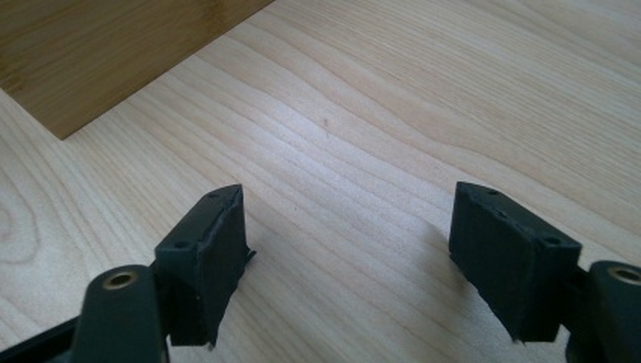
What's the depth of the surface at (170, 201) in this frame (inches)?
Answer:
around 4.5 inches
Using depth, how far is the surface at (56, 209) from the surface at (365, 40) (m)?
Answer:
around 0.144 meters
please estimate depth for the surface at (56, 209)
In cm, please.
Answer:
around 11.2 centimeters
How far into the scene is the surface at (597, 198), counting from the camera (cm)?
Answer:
around 11.3 centimeters
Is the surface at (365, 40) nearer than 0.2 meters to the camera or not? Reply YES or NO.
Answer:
YES
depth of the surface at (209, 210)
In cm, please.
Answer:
around 7.4 centimeters
